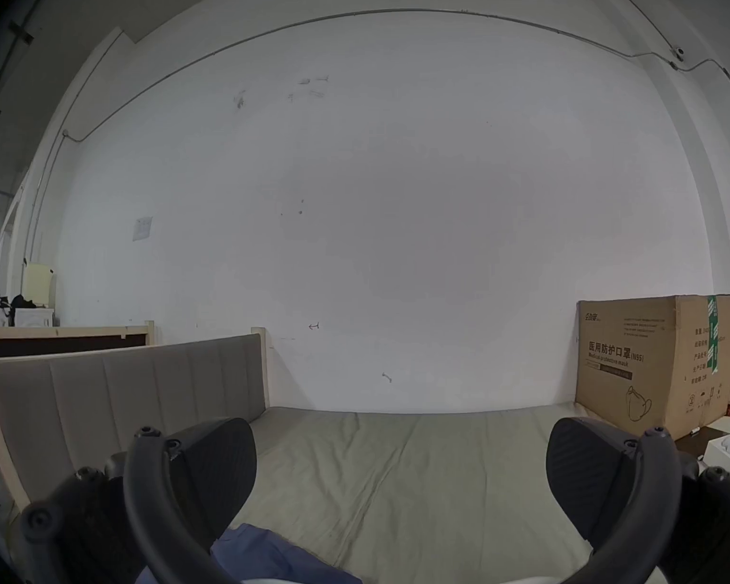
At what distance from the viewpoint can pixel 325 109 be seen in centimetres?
131.6

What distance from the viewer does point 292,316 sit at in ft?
4.109

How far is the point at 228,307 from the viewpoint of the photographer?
132.0cm

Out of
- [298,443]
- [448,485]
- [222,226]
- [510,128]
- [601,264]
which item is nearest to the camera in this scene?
[448,485]

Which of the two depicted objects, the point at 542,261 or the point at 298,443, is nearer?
the point at 298,443

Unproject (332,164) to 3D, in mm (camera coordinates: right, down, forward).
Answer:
(-179, -643, 1276)

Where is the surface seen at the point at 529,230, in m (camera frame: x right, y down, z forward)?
(0.759, -0.297, 1.091)

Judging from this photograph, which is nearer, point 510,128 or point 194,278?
point 510,128

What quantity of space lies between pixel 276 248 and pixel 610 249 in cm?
170.9

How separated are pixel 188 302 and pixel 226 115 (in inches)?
49.04

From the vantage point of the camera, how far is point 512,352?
3.509ft

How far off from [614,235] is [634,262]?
19.9 cm

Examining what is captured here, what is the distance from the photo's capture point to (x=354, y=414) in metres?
1.116

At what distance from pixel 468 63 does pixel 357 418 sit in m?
2.062

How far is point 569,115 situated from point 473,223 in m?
1.014

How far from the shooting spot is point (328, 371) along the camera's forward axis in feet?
3.948

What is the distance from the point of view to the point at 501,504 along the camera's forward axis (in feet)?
1.438

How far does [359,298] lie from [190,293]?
3.286ft

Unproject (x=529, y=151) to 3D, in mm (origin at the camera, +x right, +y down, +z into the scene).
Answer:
(826, -743, 1106)

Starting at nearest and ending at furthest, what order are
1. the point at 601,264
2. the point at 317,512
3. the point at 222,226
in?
the point at 317,512 → the point at 601,264 → the point at 222,226

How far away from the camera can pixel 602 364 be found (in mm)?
803

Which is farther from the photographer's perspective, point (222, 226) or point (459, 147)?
point (222, 226)

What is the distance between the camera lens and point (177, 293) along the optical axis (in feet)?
4.576
